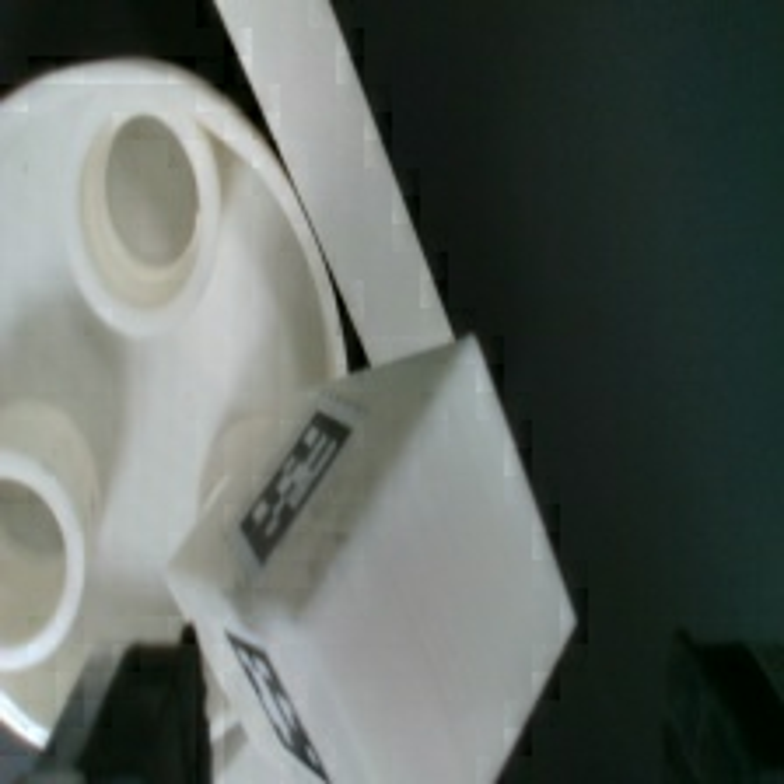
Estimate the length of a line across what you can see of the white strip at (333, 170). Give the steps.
Real size ≈ 2.1 cm
Edges: (297, 186), (384, 149)
Apparent size = √((384 − 297)² + (186 − 149)²) = 95 px
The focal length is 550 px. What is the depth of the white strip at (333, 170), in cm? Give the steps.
Depth = focal length × real size / apparent size = 550 × 2.1 / 95 = 12.2 cm
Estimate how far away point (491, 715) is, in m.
0.08
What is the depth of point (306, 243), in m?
0.13
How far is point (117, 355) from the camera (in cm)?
14.7
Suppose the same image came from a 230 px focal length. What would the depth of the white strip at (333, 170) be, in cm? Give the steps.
Depth = focal length × real size / apparent size = 230 × 2.1 / 95 = 5.1 cm
